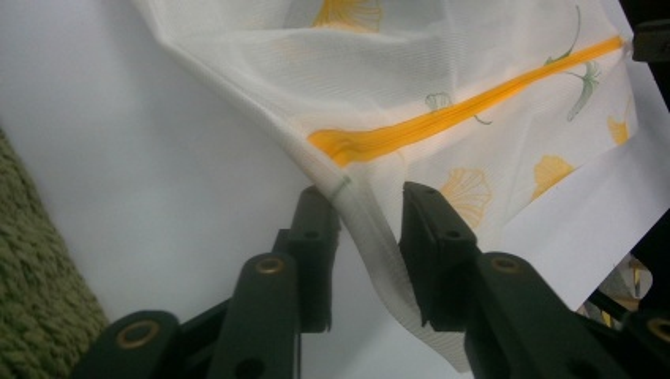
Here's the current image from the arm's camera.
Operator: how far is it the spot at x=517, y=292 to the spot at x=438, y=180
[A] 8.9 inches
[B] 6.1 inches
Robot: [B]
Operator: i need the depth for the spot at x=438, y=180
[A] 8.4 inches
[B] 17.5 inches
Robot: [A]
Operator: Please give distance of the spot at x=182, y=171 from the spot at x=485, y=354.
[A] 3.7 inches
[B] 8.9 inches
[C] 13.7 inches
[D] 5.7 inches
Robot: [D]
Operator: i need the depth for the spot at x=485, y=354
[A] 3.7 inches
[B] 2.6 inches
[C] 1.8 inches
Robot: [B]
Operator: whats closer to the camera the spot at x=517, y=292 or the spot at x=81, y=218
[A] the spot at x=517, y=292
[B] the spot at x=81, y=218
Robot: [A]
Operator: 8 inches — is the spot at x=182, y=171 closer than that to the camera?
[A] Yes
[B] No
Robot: [A]
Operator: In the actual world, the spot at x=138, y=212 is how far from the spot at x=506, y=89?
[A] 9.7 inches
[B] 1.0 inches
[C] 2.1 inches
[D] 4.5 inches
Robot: [A]
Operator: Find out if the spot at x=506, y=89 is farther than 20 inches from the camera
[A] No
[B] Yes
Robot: [A]
